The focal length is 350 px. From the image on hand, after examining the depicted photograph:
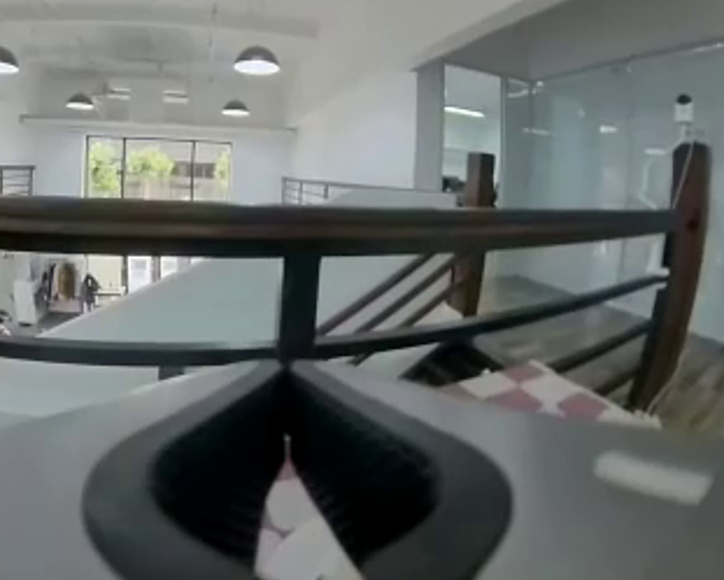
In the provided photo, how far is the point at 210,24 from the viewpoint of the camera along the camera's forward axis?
135.95 inches

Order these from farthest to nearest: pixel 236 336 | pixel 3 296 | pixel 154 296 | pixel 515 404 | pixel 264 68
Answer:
pixel 3 296 > pixel 264 68 > pixel 236 336 > pixel 154 296 > pixel 515 404

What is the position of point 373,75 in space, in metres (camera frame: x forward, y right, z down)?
(3.476, 0.225, -2.343)

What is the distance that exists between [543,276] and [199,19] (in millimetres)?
5516

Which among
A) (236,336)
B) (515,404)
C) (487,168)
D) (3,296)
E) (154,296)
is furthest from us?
(3,296)

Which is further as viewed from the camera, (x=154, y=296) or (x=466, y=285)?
(x=466, y=285)

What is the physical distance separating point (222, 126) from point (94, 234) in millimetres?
5301

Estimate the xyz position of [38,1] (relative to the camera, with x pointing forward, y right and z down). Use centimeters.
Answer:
(227.1, -413.8, -358.9)

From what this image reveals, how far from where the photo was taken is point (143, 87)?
4.091 metres

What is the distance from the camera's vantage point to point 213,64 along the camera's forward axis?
14.337ft

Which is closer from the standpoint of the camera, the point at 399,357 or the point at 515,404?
the point at 515,404

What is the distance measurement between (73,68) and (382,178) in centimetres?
521.6

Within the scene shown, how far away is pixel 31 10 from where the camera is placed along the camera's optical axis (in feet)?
7.607

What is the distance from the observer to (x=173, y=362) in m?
0.494

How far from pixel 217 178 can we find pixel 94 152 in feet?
6.915

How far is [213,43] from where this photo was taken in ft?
13.058

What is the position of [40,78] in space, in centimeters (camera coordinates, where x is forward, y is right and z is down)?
(356.9, -534.2, -331.3)

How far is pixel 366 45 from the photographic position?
130.73 inches

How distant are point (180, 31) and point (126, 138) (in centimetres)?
192.2

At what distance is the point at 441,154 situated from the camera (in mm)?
3453

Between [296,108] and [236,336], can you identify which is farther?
[296,108]

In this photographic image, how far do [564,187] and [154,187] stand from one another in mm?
5672

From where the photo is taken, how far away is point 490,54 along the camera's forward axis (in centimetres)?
308.4
